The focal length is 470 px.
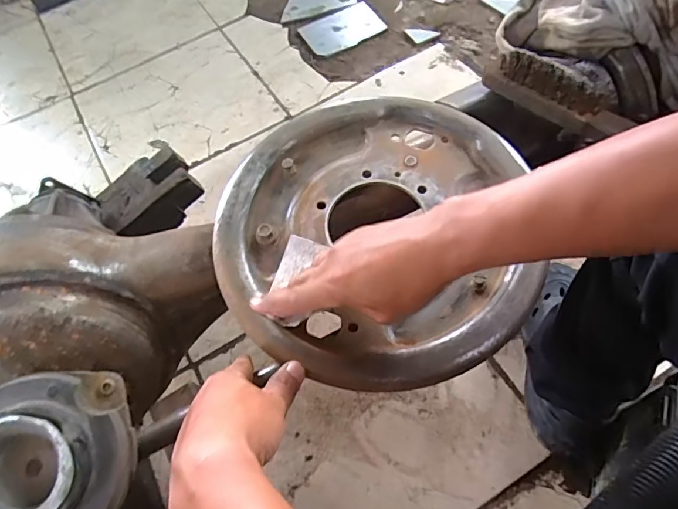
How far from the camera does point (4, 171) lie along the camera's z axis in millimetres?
974

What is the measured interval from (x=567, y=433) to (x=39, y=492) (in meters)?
0.57

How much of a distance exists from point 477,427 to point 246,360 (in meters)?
0.43

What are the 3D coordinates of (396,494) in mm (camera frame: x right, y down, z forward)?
(78, 326, 635)

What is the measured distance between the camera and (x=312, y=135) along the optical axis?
0.48m

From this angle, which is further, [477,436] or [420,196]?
[477,436]

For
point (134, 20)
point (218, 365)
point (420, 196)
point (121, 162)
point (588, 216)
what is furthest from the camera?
point (134, 20)

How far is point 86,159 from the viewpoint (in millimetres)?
966

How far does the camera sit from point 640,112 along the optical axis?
497mm

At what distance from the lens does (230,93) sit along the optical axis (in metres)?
1.03

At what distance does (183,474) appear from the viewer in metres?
0.25

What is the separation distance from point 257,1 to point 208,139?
1.465 ft

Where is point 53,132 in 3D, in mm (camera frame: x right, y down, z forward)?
(-619, -265, 1014)

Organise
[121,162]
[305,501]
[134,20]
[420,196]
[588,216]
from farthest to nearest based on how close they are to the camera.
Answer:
[134,20]
[121,162]
[305,501]
[420,196]
[588,216]

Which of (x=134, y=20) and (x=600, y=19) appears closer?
(x=600, y=19)

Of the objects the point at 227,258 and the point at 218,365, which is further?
the point at 218,365

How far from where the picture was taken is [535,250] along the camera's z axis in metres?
0.30

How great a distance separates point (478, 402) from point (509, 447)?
0.07 metres

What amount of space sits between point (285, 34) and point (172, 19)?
0.29 metres

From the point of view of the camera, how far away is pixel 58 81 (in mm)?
1070

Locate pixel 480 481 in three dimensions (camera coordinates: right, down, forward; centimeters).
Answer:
(19.1, 30.7, 63.2)

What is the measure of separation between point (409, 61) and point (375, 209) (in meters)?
0.67

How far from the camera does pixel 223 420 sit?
0.898 feet
